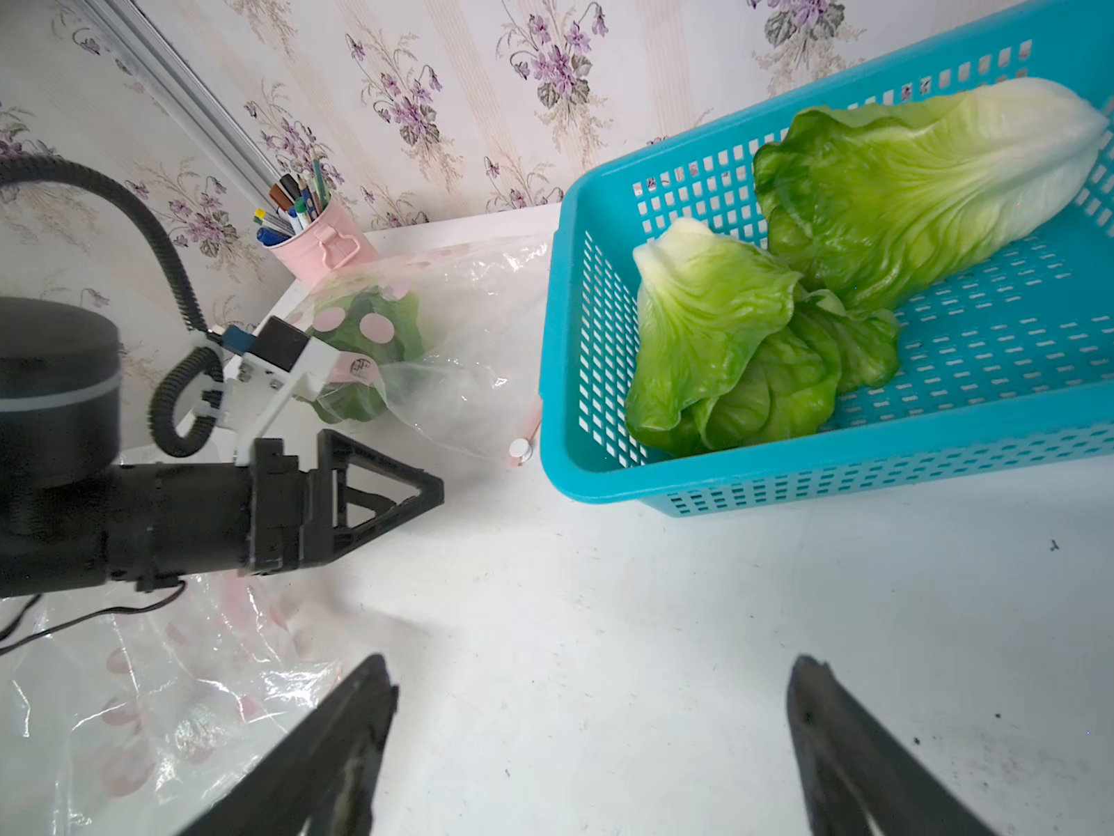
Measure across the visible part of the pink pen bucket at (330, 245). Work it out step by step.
Actual size ~ 8.9 cm
Edge pixels: (293, 274), (358, 225)
Size in pixels = sqrt((358 - 293)**2 + (274 - 225)**2) = 81 px
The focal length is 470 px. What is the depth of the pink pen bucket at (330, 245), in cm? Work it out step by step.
Depth = focal length * actual size / size in pixels = 470 * 8.9 / 81 = 51.6 cm
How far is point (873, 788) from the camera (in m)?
0.067
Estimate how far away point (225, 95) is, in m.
0.648
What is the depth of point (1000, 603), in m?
0.216
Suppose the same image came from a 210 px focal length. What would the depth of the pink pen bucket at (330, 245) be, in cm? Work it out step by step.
Depth = focal length * actual size / size in pixels = 210 * 8.9 / 81 = 23.1 cm
